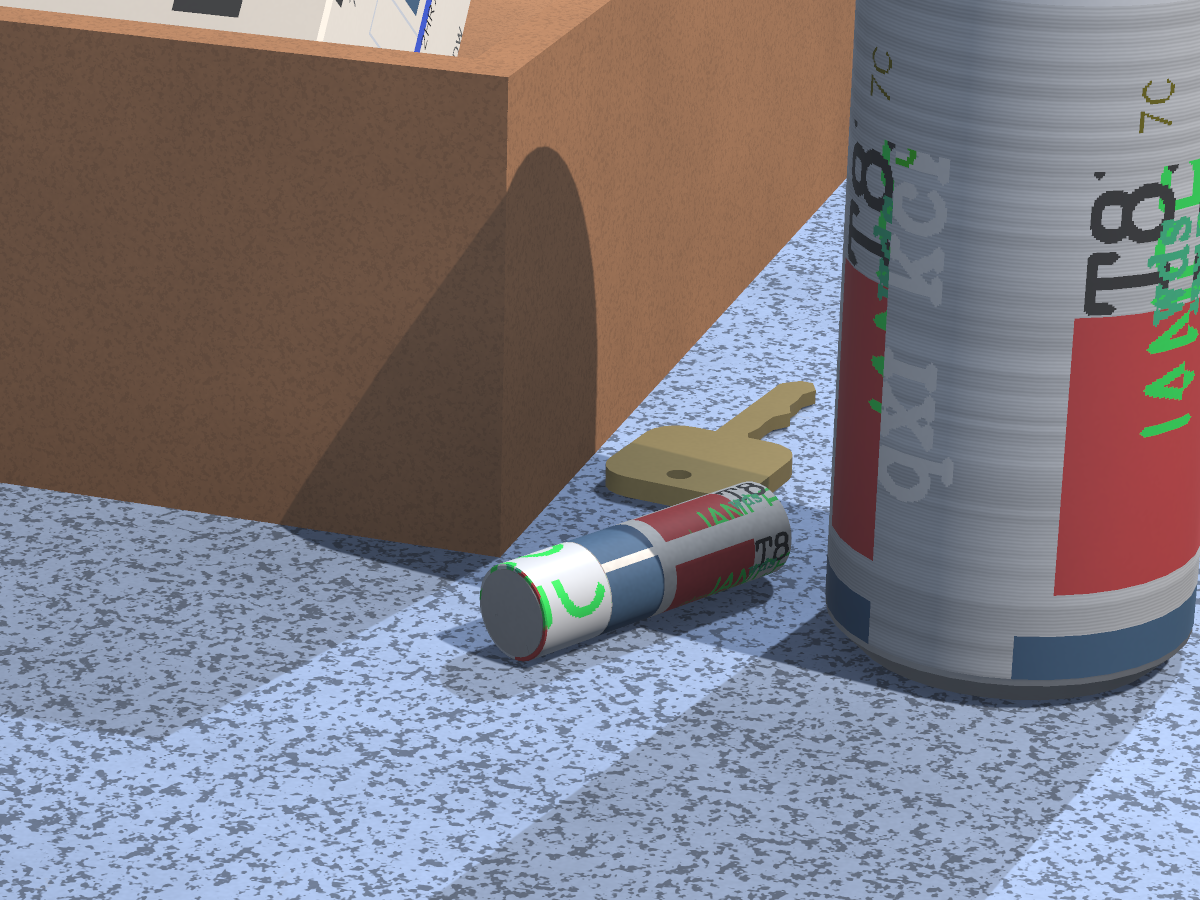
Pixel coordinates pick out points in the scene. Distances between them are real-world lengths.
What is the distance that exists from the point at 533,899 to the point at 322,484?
0.123 meters

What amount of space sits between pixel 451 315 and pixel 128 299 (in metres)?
0.052

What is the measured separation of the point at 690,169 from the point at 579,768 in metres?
0.168

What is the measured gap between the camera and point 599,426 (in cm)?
60.8

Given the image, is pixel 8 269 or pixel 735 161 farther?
pixel 735 161

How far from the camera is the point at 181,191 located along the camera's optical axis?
1.844ft

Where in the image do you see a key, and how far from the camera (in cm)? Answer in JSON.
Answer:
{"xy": [710, 454], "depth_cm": 59.9}

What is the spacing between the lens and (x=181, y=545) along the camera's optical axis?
22.34 inches

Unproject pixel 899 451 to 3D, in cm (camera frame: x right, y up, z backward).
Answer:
(4.1, 0.0, -51.4)

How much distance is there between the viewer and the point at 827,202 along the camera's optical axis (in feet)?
2.423

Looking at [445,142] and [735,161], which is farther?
[735,161]

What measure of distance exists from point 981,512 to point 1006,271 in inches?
1.37

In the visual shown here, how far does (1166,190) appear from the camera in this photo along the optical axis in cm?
49.6

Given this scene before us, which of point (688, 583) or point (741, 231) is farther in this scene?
point (741, 231)

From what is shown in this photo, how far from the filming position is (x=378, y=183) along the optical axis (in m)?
0.551

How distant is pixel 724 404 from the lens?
2.069ft

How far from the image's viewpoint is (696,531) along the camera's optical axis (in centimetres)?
54.5

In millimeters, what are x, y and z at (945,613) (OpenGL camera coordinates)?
(48, -23, -517)
